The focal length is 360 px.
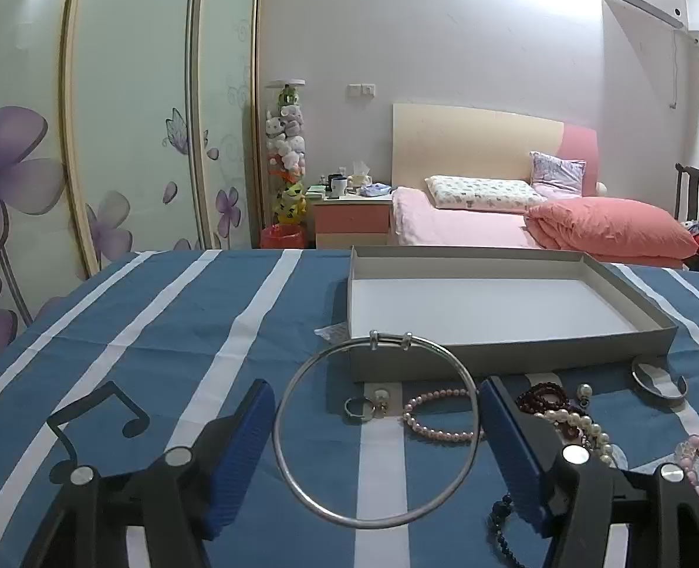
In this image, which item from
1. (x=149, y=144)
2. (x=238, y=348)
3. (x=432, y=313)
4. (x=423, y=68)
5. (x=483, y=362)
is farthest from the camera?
(x=423, y=68)

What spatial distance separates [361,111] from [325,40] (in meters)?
0.55

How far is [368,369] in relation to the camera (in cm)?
25.6

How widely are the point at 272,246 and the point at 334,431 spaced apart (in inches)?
74.85

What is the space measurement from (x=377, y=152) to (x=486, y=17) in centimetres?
123.6

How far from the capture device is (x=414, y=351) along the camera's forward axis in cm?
24.7

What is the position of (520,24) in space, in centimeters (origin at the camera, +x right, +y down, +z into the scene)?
(109.5, -176.7, 175.3)

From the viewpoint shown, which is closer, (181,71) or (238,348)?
(238,348)

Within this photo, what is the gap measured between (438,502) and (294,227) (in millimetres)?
2155

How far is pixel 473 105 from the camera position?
2.04 m

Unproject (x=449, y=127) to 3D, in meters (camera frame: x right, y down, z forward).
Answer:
(0.615, -0.996, 2.062)

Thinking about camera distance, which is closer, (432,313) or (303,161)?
(432,313)

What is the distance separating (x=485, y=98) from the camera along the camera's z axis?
6.601 feet

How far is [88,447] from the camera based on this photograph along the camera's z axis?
0.625ft

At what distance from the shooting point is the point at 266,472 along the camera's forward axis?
0.19 meters

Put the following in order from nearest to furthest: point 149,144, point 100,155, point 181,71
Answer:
point 100,155 < point 149,144 < point 181,71

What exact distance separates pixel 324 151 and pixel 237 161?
0.59 m

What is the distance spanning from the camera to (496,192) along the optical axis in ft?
6.13

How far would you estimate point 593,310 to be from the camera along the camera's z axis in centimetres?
34.8

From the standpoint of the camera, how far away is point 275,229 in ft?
7.06

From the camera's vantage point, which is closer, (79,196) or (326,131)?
(79,196)

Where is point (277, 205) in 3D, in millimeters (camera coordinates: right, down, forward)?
(-459, -497, 2217)

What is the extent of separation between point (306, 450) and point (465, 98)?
236.8 centimetres
